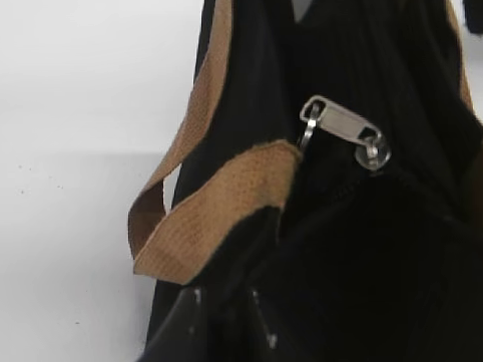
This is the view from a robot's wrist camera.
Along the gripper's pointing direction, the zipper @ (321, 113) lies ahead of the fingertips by 3.7 cm.
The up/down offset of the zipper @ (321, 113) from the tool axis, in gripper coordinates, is 4.8 cm up.
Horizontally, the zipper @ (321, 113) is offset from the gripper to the right.
